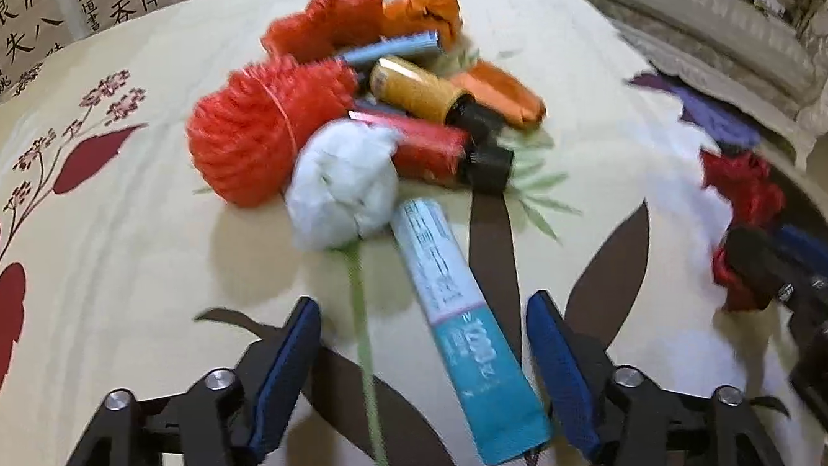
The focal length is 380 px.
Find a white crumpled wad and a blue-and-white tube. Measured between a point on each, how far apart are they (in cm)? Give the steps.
White crumpled wad: pixel (343, 185), depth ≈ 12.2 cm
Blue-and-white tube: pixel (467, 337), depth ≈ 11.3 cm
Gap across the image ≈ 6.2 cm
Depth gap = 12.2 − 11.3 = 0.9 cm
Distance = √(gap across the image² + depth gap²) = √(6.2² + 0.9²) = 6.3 cm
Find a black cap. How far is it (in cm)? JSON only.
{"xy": [490, 170], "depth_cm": 14.7}
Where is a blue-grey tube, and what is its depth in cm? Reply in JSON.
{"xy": [393, 48], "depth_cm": 19.4}
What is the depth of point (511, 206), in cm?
15.5
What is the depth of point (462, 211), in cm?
15.4
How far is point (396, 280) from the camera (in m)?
0.135
